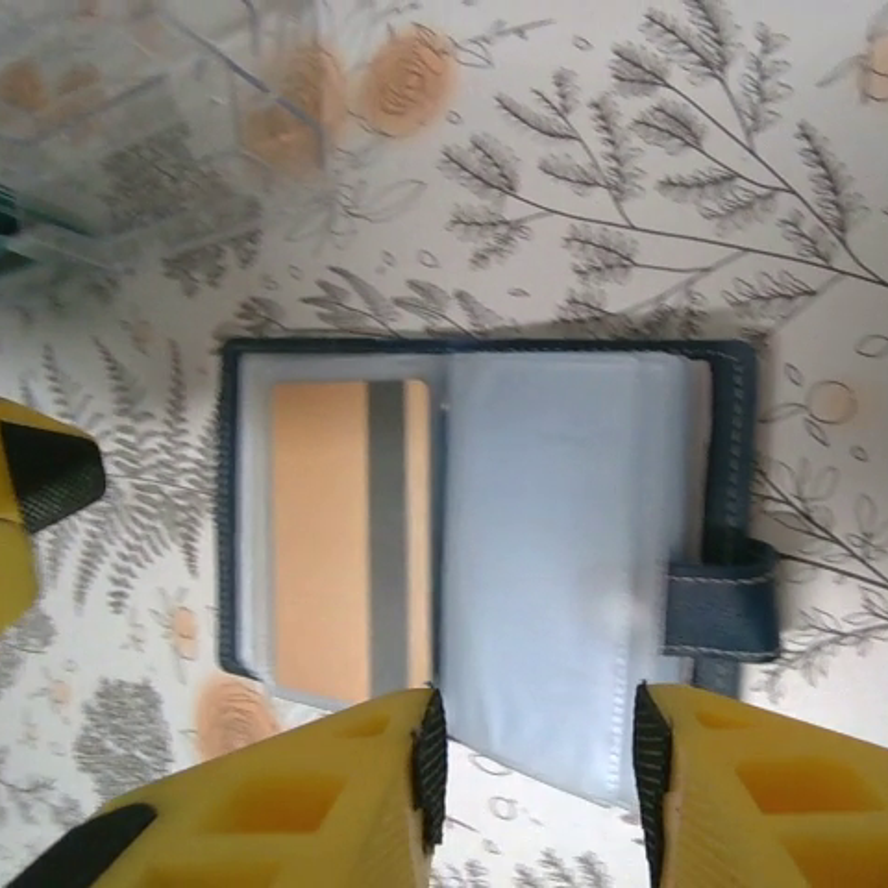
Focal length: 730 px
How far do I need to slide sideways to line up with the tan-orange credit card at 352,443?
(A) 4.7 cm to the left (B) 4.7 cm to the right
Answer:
A
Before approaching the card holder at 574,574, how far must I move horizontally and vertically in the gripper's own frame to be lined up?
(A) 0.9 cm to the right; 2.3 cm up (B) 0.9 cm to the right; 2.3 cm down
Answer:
B
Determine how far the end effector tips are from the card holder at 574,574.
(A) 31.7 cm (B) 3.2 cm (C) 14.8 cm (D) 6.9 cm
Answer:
D
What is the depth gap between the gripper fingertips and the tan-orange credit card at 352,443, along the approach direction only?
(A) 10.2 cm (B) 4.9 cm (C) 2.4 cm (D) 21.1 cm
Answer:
A
